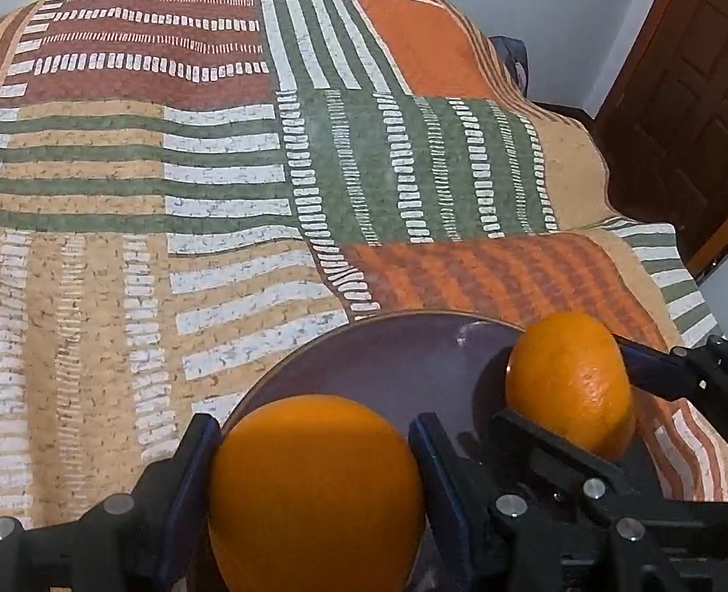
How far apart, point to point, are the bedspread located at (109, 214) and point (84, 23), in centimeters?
Approx. 18.6 centimeters.

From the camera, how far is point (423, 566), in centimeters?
Approx. 12.8 centimeters.

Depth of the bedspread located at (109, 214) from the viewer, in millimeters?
Approx. 184 millimeters.

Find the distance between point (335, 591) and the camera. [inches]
Approx. 3.1 inches.

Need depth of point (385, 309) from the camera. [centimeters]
Approx. 20.1 centimeters.

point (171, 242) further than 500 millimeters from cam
Nope.

